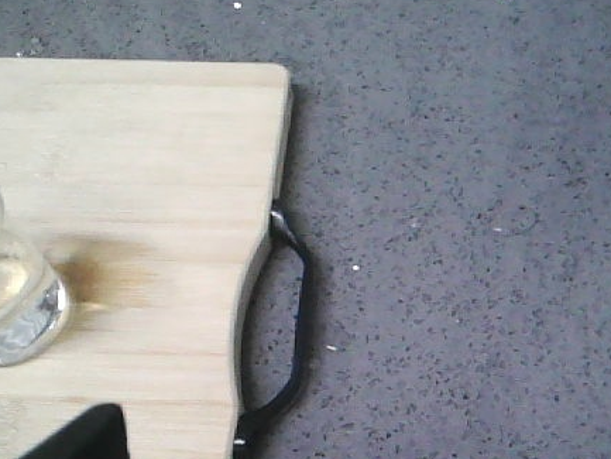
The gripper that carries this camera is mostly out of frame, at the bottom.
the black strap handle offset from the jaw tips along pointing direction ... 119 millimeters
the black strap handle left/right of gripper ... left
